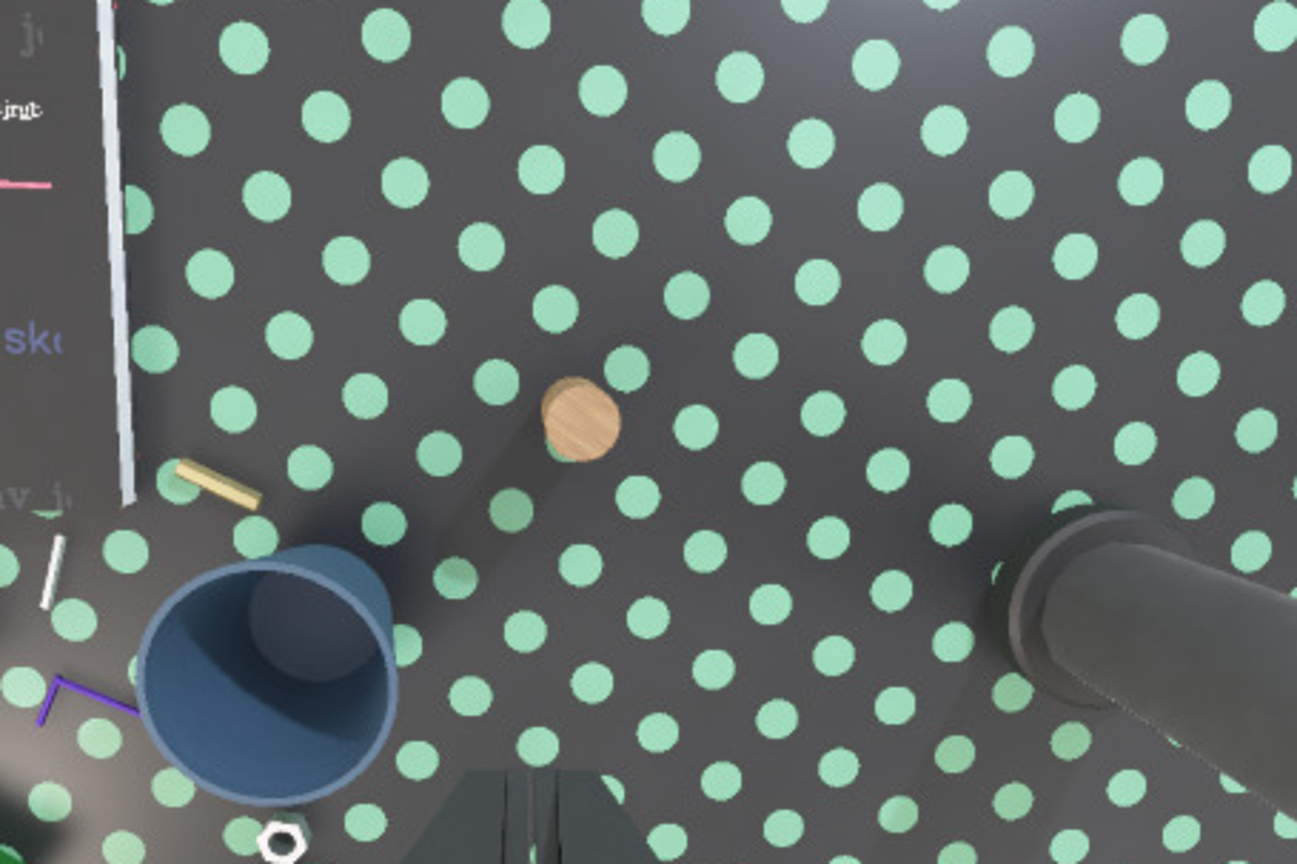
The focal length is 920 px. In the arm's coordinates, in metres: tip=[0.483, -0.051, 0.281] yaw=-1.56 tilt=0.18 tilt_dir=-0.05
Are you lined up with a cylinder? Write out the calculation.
Cylinder: at (580, 420)
Going straight down, the gripper lands at: (525, 451)
Gap right in the picture: about 0.019 m
Gap up in the picture: about 0.019 m
Picture right, in the arm's axes = (cos(yaw), sin(yaw)) = (cos(-1.56), sin(-1.56)) = (0.011, -1.000)
Picture up, in the arm's axes = (-sin(yaw), cos(yaw)) = (1.000, 0.011)
Move = gap right * picture right + gap up * picture up = 0.019 * (0.011, -1.000) + 0.019 * (1.000, 0.011) = (0.019, -0.019) m
New position = tip + move = (0.483, -0.051) + (0.019, -0.019) = (0.502, -0.070) m
Length of the move = sqrt(0.019^2 + (-0.019)^2) = 0.027 m
Lined up (within 0.02 m)? 0.027 >= 0.02, so no
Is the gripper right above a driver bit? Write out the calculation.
Driver bit: at (218, 486)
Going straight down, the gripper lands at: (525, 451)
Gap right in the picture: about -0.126 m
Gap up in the picture: about -0.014 m
Picture right, in the arm's axes = (cos(yaw), sin(yaw)) = (cos(-1.56), sin(-1.56)) = (0.011, -1.000)
Picture up, in the arm's axes = (-sin(yaw), cos(yaw)) = (1.000, 0.011)
Move = gap right * picture right + gap up * picture up = -0.126 * (0.011, -1.000) + (-0.014) * (1.000, 0.011) = (-0.015, 0.126) m
New position = tip + move = (0.483, -0.051) + (-0.015, 0.126) = (0.468, 0.075) m
Length of the move = sqrt((-0.015)^2 + 0.126^2) = 0.127 m
Lined up (within 0.02 m)? 0.127 >= 0.02, so no
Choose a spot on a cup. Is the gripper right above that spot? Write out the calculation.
Cup: at (272, 677)
Going straight down, the gripper lands at: (525, 451)
Gap right in the picture: about -0.108 m
Gap up in the picture: about -0.095 m
Picture right, in the arm's axes = (cos(yaw), sin(yaw)) = (cos(-1.56), sin(-1.56)) = (0.011, -1.000)
Picture up, in the arm's axes = (-sin(yaw), cos(yaw)) = (1.000, 0.011)
Move = gap right * picture right + gap up * picture up = -0.108 * (0.011, -1.000) + (-0.095) * (1.000, 0.011) = (-0.096, 0.107) m
New position = tip + move = (0.483, -0.051) + (-0.096, 0.107) = (0.387, 0.056) m
Length of the move = sqrt((-0.096)^2 + 0.107^2) = 0.144 m
Lined up (within 0.02 m)? 0.144 >= 0.02, so no
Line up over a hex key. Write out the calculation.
Hex key: at (84, 691)
Going straight down, the gripper lands at: (525, 451)
Gap right in the picture: about -0.191 m
Gap up in the picture: about -0.104 m
Picture right, in the arm's axes = (cos(yaw), sin(yaw)) = (cos(-1.56), sin(-1.56)) = (0.011, -1.000)
Picture up, in the arm's axes = (-sin(yaw), cos(yaw)) = (1.000, 0.011)
Move = gap right * picture right + gap up * picture up = -0.191 * (0.011, -1.000) + (-0.104) * (1.000, 0.011) = (-0.106, 0.190) m
New position = tip + move = (0.483, -0.051) + (-0.106, 0.190) = (0.377, 0.139) m
Length of the move = sqrt((-0.106)^2 + 0.190^2) = 0.218 m
Lined up to begin with (within 0.02 m)? 0.218 >= 0.02, so no
